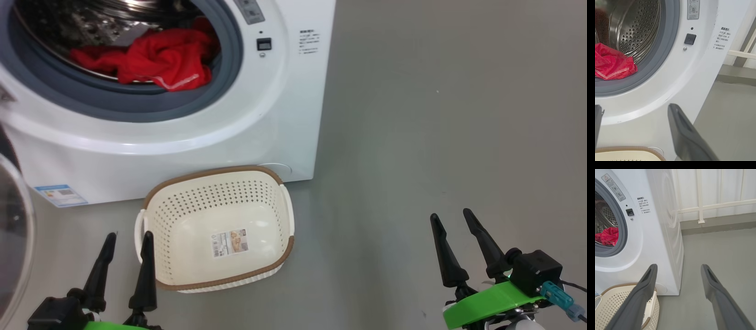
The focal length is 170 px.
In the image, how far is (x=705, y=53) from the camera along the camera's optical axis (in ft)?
1.332

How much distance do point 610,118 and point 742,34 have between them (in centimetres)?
148.7

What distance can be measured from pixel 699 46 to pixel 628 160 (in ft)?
1.259

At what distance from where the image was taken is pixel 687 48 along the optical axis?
15.98 inches

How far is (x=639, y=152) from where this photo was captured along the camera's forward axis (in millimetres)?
482

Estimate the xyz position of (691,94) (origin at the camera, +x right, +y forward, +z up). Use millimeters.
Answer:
(40, 453, -36)

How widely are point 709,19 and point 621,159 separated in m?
0.438

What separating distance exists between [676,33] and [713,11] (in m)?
0.081

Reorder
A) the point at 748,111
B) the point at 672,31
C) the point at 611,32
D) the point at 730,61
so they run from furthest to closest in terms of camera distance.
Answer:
1. the point at 730,61
2. the point at 748,111
3. the point at 611,32
4. the point at 672,31

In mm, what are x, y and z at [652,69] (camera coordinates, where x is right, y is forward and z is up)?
(-54, 398, 24)

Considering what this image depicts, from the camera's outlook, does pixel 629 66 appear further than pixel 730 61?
No

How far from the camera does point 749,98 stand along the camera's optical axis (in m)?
1.419

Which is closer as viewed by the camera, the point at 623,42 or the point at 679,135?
the point at 679,135

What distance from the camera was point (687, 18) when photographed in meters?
0.374

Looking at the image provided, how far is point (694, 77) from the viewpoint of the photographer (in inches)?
16.87

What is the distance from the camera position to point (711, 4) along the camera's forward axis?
36.9 cm

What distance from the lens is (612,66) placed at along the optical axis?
1.420 ft

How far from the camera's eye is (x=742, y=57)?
6.007ft

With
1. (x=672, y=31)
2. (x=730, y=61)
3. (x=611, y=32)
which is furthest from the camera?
(x=730, y=61)

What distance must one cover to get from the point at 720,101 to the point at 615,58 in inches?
37.20

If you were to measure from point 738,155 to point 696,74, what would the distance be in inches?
22.68

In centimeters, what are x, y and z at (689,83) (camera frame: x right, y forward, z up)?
(3.3, 43.2, -0.8)

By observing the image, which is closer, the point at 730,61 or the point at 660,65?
the point at 660,65
